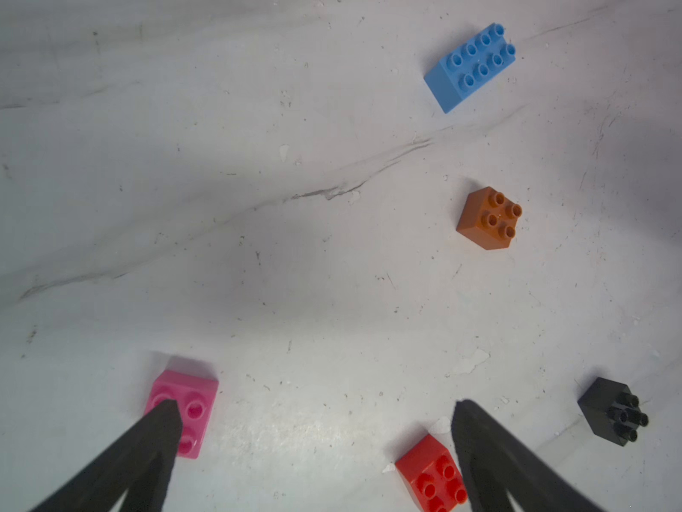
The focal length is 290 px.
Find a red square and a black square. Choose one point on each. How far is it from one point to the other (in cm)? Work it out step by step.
Red square: pixel (432, 473), depth ≈ 17.9 cm
Black square: pixel (612, 411), depth ≈ 21.9 cm
Gap in the image plane ≈ 15.3 cm
Depth gap = 21.9 - 17.9 = 4.0 cm
Straight-line distance = √(gap in the image plane² + depth gap²) = √(15.3² + 4.0²) = 15.8 cm
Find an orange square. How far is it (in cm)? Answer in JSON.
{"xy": [490, 218], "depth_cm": 20.4}
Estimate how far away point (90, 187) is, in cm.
16.1
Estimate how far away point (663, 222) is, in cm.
28.1
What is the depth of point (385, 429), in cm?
19.3
